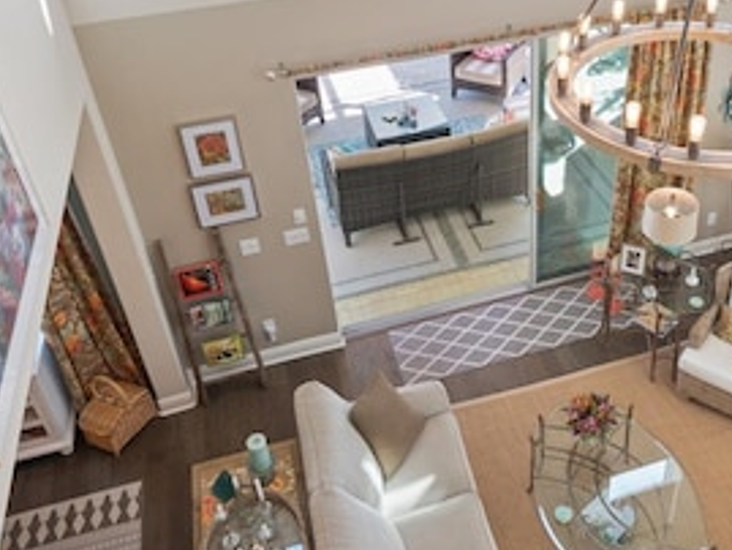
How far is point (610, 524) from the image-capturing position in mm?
4706

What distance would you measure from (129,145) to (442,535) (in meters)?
2.83

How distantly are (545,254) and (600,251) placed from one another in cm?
45

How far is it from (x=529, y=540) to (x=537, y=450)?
1.71 ft

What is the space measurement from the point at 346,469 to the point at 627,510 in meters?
1.57

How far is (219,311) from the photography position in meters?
5.85

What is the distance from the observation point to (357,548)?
14.1 feet

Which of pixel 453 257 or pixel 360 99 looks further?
pixel 360 99

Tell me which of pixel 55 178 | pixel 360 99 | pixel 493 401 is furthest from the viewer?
pixel 360 99

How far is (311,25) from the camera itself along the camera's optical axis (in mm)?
4822

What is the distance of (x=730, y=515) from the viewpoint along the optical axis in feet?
16.2

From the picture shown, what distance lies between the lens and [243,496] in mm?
4929

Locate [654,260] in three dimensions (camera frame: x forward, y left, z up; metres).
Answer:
(6.22, -2.20, 0.12)

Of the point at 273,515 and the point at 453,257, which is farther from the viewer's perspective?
the point at 453,257

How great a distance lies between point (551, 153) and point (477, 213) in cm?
142

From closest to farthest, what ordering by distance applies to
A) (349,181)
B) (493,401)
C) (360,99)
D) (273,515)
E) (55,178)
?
1. (55,178)
2. (273,515)
3. (493,401)
4. (349,181)
5. (360,99)

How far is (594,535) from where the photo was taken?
184 inches

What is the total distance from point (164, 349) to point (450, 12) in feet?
9.29

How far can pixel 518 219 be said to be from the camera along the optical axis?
7.38 metres

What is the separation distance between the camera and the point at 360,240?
24.4 ft

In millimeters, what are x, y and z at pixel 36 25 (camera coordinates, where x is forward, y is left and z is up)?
(3848, 1456, 1128)

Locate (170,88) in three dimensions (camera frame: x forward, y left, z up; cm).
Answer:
(493, 112, 109)

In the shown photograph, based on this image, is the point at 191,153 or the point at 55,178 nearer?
the point at 55,178
